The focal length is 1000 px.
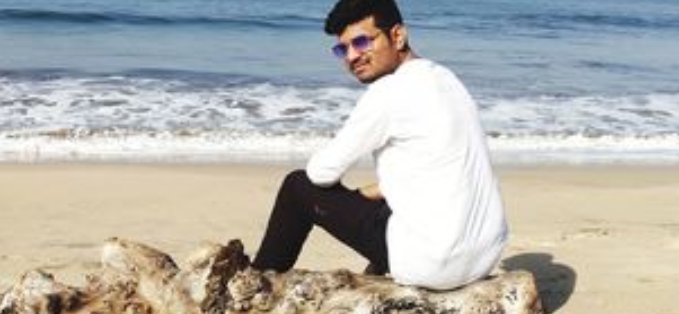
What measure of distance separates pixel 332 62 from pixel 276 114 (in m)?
7.40

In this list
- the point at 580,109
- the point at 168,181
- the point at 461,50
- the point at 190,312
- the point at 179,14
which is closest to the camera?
the point at 190,312

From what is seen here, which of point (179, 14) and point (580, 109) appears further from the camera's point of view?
point (179, 14)

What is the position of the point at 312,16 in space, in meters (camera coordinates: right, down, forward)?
(-1.07, -5.48, 39.15)

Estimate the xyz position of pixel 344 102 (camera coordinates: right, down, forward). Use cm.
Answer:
(6, -74, 1360)

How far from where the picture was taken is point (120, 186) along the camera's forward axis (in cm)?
776

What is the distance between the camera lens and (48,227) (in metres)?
6.37

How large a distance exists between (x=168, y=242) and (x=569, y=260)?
2.38 m

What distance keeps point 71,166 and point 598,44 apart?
872 inches

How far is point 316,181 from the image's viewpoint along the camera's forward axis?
4054mm

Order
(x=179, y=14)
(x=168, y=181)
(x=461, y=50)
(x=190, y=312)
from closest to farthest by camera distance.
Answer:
(x=190, y=312), (x=168, y=181), (x=461, y=50), (x=179, y=14)

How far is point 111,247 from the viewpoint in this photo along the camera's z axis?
434 cm

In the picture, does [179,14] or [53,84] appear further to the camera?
[179,14]

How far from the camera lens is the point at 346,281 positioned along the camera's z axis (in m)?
4.10

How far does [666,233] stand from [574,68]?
13974 mm

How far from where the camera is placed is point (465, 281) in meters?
4.10

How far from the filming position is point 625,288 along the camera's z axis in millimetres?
5167

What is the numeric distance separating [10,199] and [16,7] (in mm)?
32360

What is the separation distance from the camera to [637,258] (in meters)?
5.78

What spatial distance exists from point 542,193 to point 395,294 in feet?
13.8

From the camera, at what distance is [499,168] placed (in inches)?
371

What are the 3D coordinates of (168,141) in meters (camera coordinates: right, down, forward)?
(-1.79, -0.16, 10.36)

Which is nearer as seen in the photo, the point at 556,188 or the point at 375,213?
the point at 375,213
